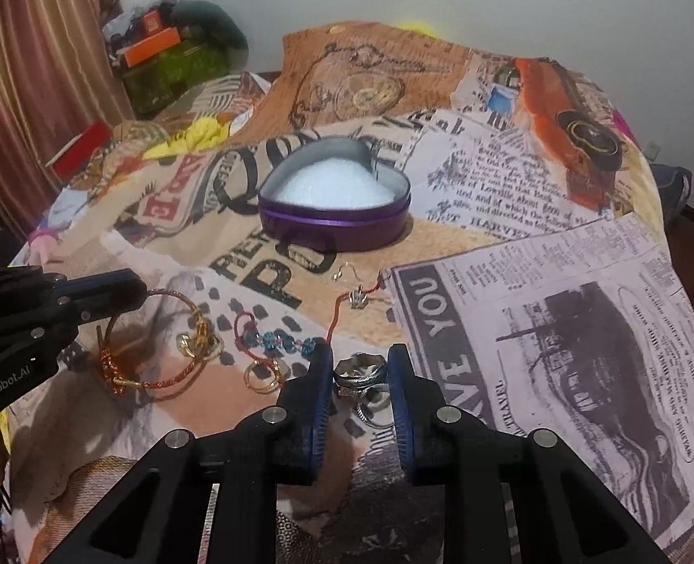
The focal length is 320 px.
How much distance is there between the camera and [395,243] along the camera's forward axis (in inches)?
8.40

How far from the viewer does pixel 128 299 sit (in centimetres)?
13.0

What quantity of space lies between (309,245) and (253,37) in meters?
1.701

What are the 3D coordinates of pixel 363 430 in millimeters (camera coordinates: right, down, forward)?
(7, 65, 129)

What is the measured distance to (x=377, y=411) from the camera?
0.446ft

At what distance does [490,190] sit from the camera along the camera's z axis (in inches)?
9.16

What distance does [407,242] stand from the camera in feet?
0.700

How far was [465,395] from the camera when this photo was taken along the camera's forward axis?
13.5cm

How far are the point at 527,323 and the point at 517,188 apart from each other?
132 millimetres

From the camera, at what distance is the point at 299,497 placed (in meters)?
0.102

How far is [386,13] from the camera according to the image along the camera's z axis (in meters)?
0.994

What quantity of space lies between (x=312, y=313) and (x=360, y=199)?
0.283ft

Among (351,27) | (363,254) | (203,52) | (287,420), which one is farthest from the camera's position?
(203,52)

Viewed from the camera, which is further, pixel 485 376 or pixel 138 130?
pixel 138 130

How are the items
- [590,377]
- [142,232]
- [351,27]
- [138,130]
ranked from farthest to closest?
1. [138,130]
2. [351,27]
3. [142,232]
4. [590,377]

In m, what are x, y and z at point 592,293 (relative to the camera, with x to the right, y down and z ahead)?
(0.161, 0.008, 0.163)

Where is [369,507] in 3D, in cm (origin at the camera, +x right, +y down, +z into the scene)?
(0.8, 8.5, 9.8)

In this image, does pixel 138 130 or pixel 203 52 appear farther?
pixel 203 52

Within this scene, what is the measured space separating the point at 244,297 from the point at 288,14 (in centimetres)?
160.3

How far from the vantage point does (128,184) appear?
308 mm

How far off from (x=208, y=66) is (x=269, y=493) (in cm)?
184.0

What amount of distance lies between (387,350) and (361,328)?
20mm

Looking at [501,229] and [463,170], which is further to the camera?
[463,170]
